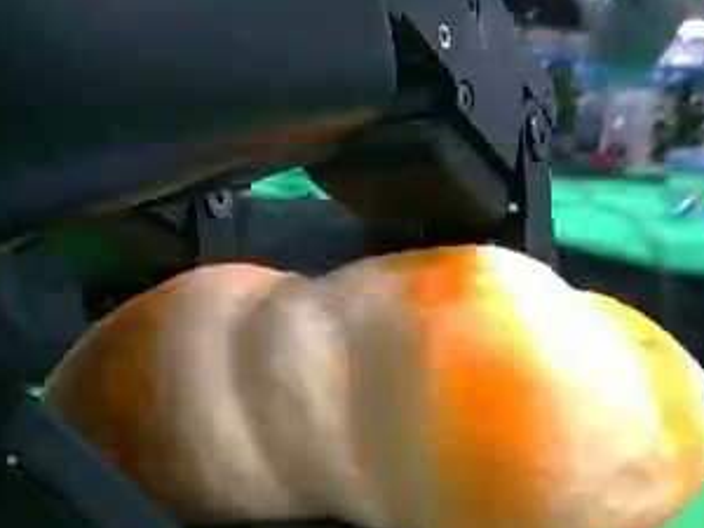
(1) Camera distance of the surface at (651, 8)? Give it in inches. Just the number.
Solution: 53.8
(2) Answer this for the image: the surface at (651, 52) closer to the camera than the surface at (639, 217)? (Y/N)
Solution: N
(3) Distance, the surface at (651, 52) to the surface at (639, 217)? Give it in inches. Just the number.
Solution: 29.3
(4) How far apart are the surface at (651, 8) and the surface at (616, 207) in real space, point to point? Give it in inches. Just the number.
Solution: 26.6
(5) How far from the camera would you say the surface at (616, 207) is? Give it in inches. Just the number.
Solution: 31.9
